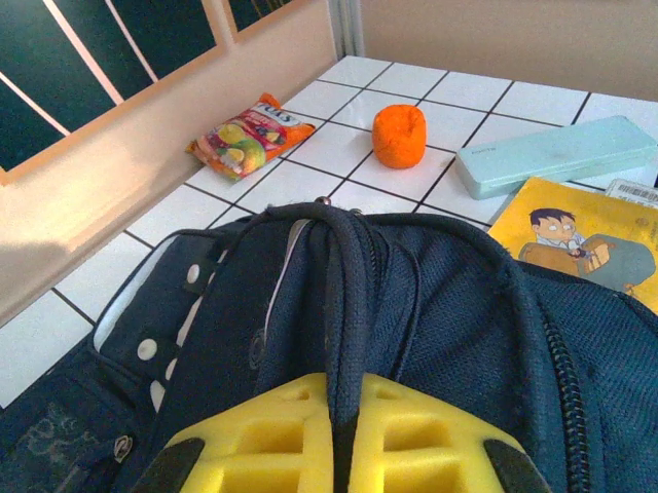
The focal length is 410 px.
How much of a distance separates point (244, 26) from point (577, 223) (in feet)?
1.670

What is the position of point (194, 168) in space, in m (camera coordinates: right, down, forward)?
(-0.191, -0.116, 0.588)

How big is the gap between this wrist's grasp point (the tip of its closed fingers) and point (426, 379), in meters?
0.025

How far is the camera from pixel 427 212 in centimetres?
43.8

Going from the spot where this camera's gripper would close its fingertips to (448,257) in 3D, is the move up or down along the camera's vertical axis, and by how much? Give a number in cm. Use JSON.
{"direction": "up", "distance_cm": 3.2}

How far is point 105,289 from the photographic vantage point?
438 millimetres

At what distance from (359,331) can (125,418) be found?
0.286 m

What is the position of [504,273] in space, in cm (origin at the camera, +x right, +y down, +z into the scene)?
(5.1, 0.7, 11.6)

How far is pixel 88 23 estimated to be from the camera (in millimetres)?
431

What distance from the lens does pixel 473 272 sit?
12.0 centimetres

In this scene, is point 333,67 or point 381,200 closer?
point 381,200

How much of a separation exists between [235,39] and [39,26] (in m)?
0.254

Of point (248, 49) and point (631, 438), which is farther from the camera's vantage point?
point (248, 49)

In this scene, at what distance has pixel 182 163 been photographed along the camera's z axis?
0.577 metres

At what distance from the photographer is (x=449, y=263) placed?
0.124 metres

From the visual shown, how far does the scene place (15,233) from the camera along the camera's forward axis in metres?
0.438

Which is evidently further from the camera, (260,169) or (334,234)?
(260,169)

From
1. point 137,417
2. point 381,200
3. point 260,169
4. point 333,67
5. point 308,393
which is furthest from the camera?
point 333,67

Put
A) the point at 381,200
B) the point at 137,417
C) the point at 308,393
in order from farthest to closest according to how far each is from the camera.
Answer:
the point at 381,200 → the point at 137,417 → the point at 308,393

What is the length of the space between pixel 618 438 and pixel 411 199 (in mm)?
368

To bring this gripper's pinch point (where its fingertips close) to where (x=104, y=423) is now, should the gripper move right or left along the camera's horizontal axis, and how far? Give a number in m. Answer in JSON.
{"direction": "left", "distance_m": 0.164}

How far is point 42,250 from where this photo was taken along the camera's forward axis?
1.523 feet

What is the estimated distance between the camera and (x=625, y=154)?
419 millimetres

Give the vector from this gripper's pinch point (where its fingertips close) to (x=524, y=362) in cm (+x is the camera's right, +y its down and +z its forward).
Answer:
(4.8, -0.6, 0.6)

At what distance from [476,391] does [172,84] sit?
551 mm

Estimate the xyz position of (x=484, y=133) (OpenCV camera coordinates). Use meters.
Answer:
(0.201, -0.148, 0.516)
